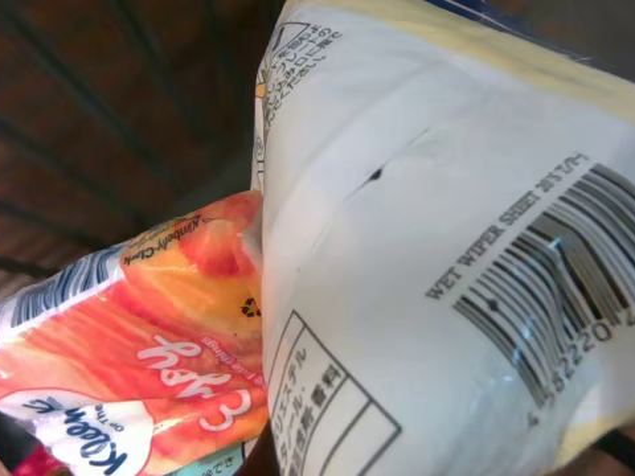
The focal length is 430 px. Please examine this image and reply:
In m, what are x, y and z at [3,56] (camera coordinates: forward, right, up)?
(0.169, -0.118, 0.069)

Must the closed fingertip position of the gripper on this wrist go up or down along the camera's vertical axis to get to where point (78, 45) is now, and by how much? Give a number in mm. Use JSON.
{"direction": "up", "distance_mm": 115}

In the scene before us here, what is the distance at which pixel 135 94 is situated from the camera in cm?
23.1

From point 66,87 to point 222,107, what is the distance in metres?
0.112

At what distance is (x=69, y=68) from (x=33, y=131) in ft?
0.127

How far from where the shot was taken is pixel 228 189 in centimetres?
36.9

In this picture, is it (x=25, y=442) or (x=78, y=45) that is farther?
(x=25, y=442)

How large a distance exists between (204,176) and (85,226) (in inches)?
3.82

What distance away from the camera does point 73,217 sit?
28.3cm

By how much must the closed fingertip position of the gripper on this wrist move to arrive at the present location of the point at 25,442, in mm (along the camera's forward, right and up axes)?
(239, -224, -120)

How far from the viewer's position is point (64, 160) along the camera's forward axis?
0.778 ft

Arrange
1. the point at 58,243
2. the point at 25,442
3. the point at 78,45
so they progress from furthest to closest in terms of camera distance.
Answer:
the point at 25,442 → the point at 58,243 → the point at 78,45

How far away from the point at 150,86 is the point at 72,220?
11.0 cm

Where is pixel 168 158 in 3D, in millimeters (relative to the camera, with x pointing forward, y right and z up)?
(303, -102, 55)

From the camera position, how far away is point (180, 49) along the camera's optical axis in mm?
226

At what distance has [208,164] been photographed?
0.349 metres

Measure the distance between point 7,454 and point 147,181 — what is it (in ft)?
0.724

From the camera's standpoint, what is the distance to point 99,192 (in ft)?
0.924

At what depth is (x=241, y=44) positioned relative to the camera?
0.255 m

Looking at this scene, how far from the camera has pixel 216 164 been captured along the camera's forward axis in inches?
14.05

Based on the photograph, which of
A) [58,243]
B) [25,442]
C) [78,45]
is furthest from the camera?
[25,442]

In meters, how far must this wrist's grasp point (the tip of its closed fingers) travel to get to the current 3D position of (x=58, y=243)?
0.272

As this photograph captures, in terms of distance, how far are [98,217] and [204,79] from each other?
123mm

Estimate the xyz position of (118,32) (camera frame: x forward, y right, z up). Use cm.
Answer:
(19.2, -8.7, 9.0)
